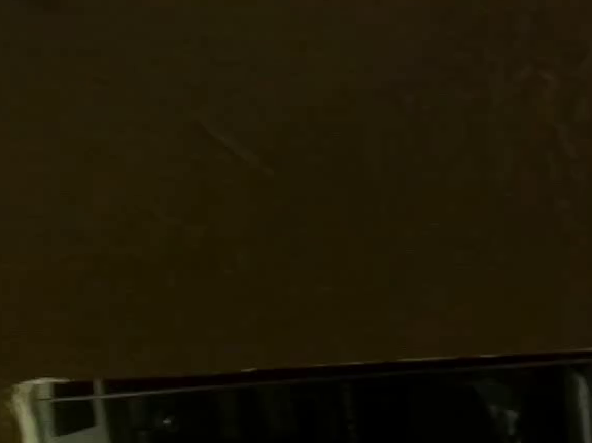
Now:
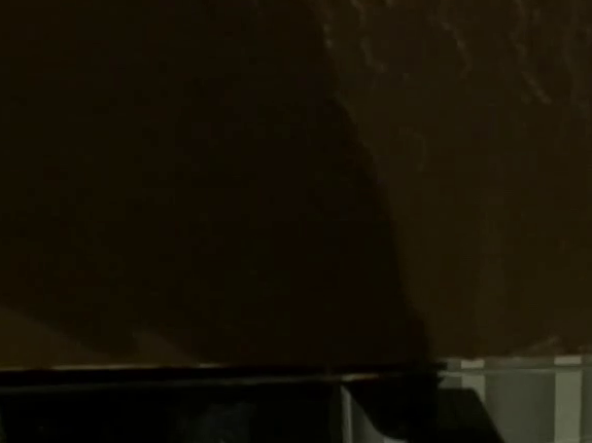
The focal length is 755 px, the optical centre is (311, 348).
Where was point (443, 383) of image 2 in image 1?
out of view
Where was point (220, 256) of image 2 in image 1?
[493, 291]
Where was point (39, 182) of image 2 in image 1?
[390, 257]
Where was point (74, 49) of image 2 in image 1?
[406, 184]
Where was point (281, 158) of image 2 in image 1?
[526, 233]
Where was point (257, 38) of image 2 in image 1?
[509, 167]
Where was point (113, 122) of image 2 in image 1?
[429, 221]
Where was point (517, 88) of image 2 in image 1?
out of view
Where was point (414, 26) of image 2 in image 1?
out of view
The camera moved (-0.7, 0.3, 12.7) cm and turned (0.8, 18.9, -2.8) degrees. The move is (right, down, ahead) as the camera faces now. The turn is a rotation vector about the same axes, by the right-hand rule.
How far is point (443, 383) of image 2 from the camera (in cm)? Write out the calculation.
In image 1: out of view, so can't triangulate
Estimated depth ≈ 16.5 cm
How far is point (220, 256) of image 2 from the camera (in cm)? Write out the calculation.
In image 1: (493, 291)
Lens distortion: small
Corrected for the turn = (493, 291) rotated by (-0.8, -18.9, 2.8) degrees = (243, 306)
Parallax in y = 306 - 256 = 50 px
Pixels from centre = 306 - 348 = -42 px
Depth = (focal length * move down - pixels from centre * move ahead) / parallax = (755 * 0.3 - (-42) * 12.7) / 50 = (226.5 - (-533.4)) / 50 = 759.9 / 50 = 15.2 cm
